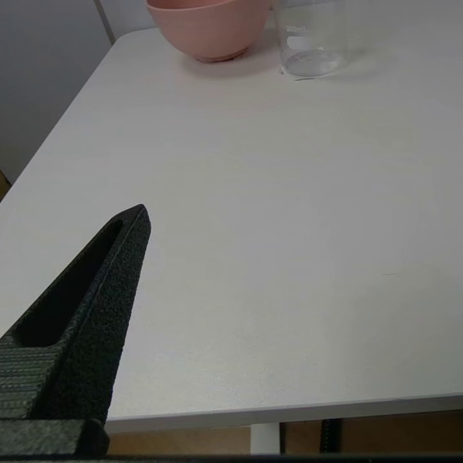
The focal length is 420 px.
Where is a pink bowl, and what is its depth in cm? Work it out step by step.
Location: (212, 28)
Edges: (161, 31), (261, 31)
Span in the image = 261 - 161 = 100 px
True span ≈ 11.4 cm
Distance = focal length × true span / span in the image = 420 × 11.4 / 100 = 47.9 cm
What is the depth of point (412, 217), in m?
0.287
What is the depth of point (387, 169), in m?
0.325
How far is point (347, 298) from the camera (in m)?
0.250
